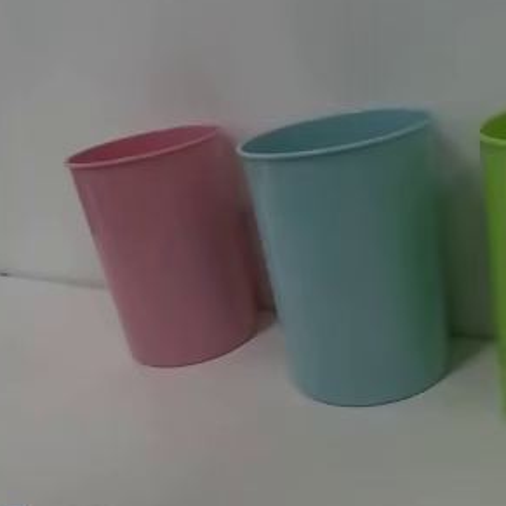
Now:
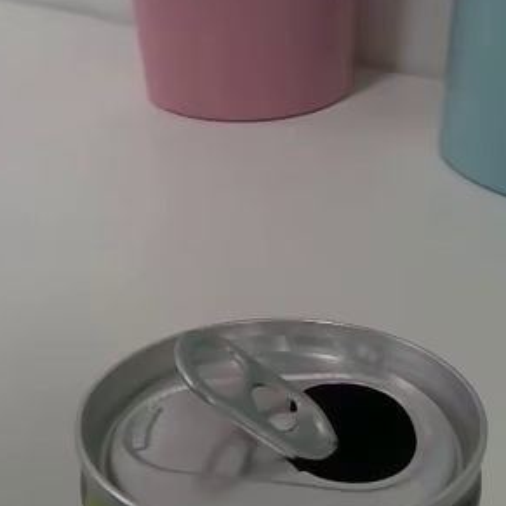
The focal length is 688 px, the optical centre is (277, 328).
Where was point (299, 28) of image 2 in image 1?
[207, 308]
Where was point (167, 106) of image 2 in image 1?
[139, 358]
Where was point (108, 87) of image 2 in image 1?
[109, 346]
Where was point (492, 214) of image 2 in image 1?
[305, 413]
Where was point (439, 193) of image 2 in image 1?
[280, 403]
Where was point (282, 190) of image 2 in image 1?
[192, 410]
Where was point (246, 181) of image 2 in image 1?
[174, 406]
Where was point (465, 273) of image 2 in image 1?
[273, 452]
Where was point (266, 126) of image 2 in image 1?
[196, 365]
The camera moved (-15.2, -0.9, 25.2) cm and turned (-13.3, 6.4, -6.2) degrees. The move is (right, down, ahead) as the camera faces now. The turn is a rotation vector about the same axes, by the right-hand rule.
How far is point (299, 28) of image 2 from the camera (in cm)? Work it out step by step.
In image 1: (207, 308)
Lens distortion: small
Corrected for the turn = (207, 308) rotated by (13.3, -6.4, 6.2) degrees = (136, 130)
Shift in x = 136 - 299 = -163 px
Pixels from centre = 136 - 277 = -141 px
Depth = (focal length * move right - pixels from centre * move ahead) / shift = (688 * (-15.2) - (-141) * 25.2) / (-163) = (-10457.6 - (-3553.2)) / (-163) = -6904.4 / (-163) = 42.4 cm
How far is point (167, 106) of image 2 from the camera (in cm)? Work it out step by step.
In image 1: (139, 358)
Lens distortion: small
Corrected for the turn = (139, 358) rotated by (13.3, -6.4, 6.2) degrees = (59, 175)
Shift in x = 59 - 167 = -108 px
Pixels from centre = 59 - 277 = -218 px
Depth = (focal length * move right - pixels from centre * move ahead) / shift = (688 * (-15.2) - (-218) * 25.2) / (-108) = (-10457.6 - (-5493.6)) / (-108) = -4964 / (-108) = 46.0 cm
